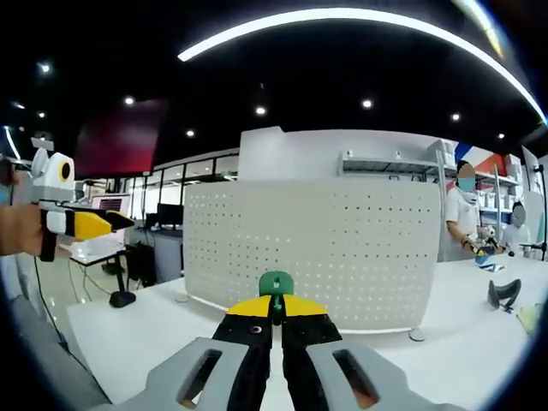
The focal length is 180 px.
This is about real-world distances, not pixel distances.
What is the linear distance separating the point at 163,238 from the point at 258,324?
2461 millimetres

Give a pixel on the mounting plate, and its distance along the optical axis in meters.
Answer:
(335,249), 0.378 meters

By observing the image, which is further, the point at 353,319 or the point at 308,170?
the point at 308,170

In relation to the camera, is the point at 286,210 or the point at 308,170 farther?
the point at 308,170

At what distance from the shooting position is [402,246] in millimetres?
327

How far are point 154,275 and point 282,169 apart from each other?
8.377ft

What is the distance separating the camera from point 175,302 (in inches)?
17.82

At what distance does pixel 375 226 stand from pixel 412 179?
2.855 metres

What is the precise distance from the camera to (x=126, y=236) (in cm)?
312.3

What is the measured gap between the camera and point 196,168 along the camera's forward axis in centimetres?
420.6

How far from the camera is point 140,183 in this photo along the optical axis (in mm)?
4668

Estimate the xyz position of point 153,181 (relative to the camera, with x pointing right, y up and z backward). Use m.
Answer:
(-3.913, 0.958, -4.736)

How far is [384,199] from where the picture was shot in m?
0.346

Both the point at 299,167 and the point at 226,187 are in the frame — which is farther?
the point at 299,167

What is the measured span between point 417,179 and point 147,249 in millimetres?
4225

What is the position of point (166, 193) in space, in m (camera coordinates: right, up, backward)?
(-3.199, 0.552, -4.537)

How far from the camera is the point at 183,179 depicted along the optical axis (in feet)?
14.252

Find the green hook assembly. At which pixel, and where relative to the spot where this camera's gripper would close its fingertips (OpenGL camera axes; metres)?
(276, 282), offset (-0.012, 0.003, 0.001)

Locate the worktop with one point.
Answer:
(454, 347)

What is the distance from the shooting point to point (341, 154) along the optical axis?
208.3cm
